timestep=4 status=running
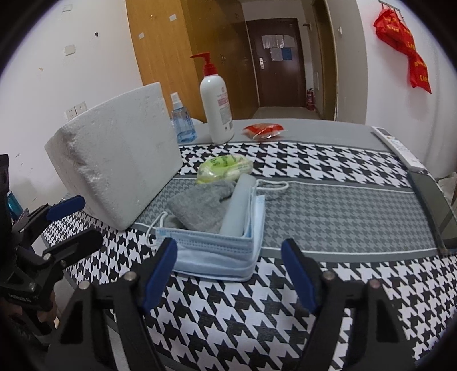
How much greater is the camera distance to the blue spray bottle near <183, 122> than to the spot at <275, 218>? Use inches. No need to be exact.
8 in
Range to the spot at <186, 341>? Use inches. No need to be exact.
4 in
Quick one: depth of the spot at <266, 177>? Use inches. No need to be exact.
10 in
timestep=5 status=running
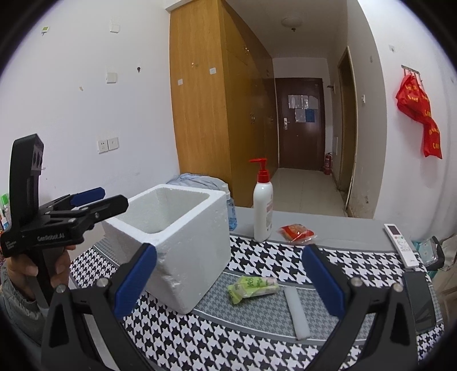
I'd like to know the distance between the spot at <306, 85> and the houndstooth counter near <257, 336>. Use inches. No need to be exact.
158 in
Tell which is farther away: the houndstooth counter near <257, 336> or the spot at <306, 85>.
the spot at <306, 85>
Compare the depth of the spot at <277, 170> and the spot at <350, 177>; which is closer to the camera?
the spot at <350, 177>
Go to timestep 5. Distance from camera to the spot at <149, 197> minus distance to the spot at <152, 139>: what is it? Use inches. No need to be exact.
-41 in
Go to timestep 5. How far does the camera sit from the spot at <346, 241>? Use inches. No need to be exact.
14 in
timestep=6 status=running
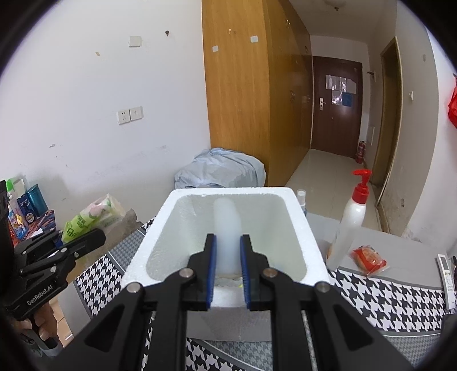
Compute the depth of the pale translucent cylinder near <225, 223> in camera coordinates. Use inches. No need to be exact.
5 in
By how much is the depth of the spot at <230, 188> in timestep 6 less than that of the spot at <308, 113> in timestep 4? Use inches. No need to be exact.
101 in
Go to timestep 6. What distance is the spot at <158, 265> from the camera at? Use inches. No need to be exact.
6 in
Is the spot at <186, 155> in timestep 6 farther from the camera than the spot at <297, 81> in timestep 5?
no
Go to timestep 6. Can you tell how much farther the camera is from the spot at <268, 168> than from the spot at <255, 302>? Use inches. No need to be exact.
54 in
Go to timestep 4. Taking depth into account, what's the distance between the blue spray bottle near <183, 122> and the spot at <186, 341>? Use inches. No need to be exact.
16 in
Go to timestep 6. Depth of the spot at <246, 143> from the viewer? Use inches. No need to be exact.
56 in
